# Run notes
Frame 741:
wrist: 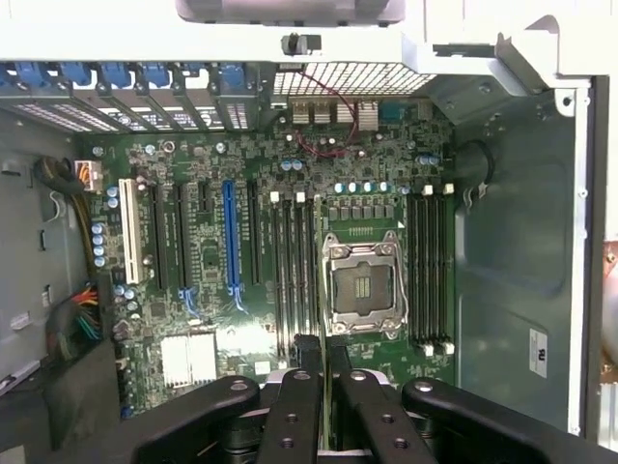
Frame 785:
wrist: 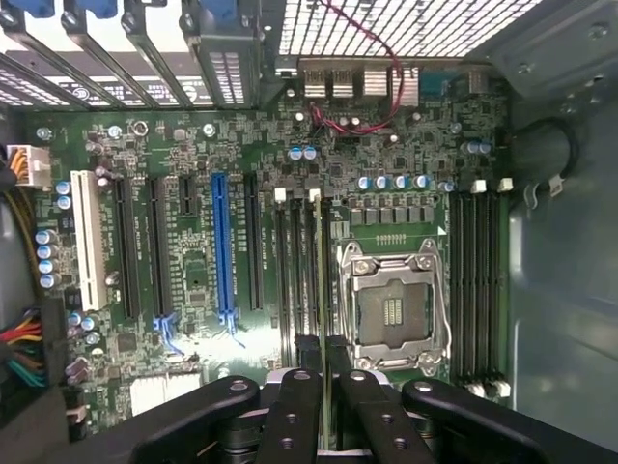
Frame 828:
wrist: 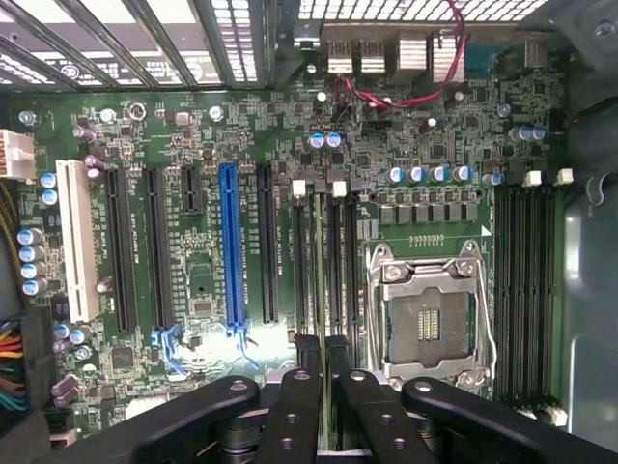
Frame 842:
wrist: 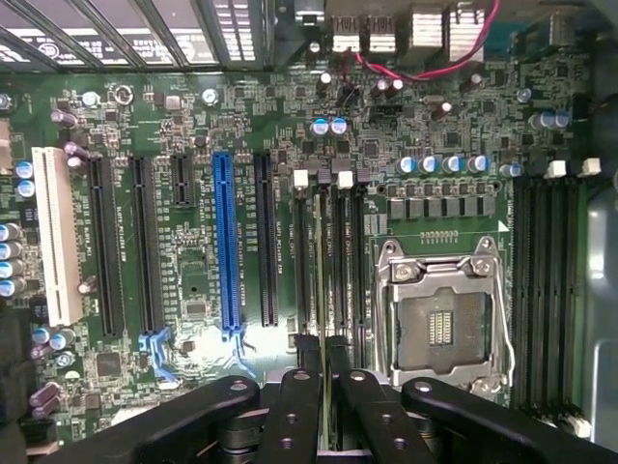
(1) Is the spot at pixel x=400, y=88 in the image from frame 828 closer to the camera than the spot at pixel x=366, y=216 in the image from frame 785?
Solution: Yes
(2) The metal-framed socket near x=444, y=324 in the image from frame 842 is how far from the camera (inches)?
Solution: Around 8.5 inches
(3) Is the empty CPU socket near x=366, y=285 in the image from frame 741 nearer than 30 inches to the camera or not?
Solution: Yes
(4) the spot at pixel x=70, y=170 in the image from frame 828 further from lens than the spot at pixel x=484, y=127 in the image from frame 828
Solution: No
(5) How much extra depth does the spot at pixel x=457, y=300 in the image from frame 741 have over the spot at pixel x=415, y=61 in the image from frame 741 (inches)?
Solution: Around 6.3 inches
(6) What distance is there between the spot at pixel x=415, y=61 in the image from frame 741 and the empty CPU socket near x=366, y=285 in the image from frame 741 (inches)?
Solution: Around 8.0 inches
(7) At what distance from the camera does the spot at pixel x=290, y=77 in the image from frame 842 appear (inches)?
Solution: Around 7.8 inches
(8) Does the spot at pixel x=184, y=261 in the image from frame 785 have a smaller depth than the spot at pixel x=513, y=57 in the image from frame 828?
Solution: No
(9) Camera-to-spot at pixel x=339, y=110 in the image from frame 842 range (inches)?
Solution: Around 8.0 inches
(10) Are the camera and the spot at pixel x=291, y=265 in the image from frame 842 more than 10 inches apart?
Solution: No
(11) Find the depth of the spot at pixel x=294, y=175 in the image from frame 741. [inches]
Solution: Around 13.3 inches
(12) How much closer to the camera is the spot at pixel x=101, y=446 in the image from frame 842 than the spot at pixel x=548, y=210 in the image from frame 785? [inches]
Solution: 6.8 inches
